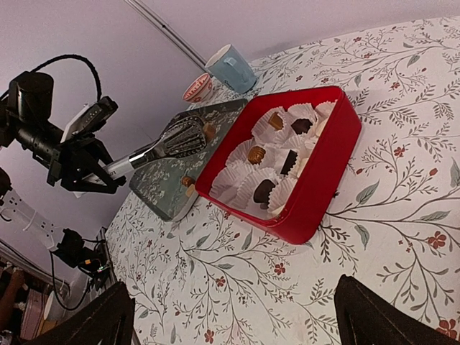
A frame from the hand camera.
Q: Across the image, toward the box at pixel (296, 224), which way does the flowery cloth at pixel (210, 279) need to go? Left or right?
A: Right.
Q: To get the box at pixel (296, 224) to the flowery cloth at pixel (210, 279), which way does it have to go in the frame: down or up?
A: Down.
